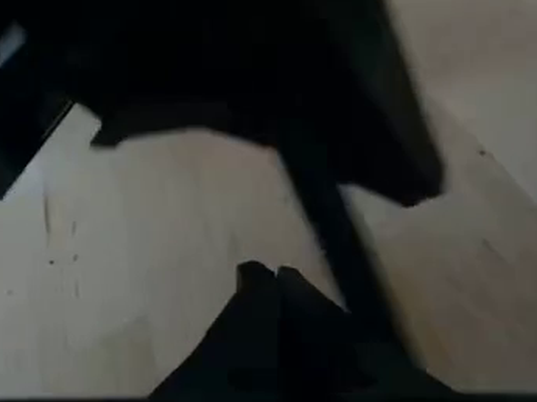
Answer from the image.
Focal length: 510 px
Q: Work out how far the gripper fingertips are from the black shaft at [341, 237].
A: 1.8 cm
